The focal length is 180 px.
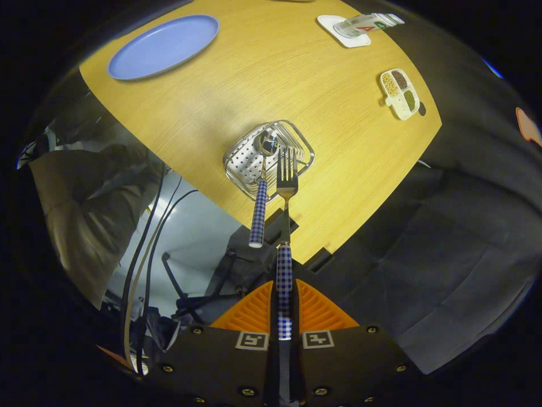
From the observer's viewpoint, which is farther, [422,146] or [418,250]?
[418,250]

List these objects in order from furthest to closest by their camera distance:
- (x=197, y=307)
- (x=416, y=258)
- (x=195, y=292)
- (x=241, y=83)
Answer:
(x=195, y=292) → (x=197, y=307) → (x=416, y=258) → (x=241, y=83)

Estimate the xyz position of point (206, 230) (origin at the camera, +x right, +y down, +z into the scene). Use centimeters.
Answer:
(-39.8, 18.4, 107.5)

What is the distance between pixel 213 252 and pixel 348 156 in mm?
1076

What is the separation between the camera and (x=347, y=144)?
1.101ft

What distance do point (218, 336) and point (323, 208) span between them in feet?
1.173

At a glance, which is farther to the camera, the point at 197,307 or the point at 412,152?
the point at 197,307

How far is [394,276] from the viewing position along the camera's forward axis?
48.5cm

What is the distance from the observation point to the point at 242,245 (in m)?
1.171

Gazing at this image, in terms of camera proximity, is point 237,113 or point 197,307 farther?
point 197,307

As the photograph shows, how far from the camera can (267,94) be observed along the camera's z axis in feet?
0.862

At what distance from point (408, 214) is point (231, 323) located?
2.254ft

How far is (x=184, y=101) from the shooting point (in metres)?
0.231

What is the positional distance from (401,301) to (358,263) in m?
0.243

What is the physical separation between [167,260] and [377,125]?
4.522ft

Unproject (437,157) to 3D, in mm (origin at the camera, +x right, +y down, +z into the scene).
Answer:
(658, -223, 491)

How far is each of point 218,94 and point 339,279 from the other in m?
0.741

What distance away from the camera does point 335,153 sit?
33.8cm

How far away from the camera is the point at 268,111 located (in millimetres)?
277

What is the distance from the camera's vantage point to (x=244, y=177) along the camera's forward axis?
29.5 cm

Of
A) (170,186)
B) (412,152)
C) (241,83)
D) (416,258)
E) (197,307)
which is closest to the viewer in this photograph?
(241,83)

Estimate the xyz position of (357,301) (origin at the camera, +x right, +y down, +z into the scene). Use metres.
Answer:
(0.309, 0.406, 0.531)

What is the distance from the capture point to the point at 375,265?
55.2 centimetres
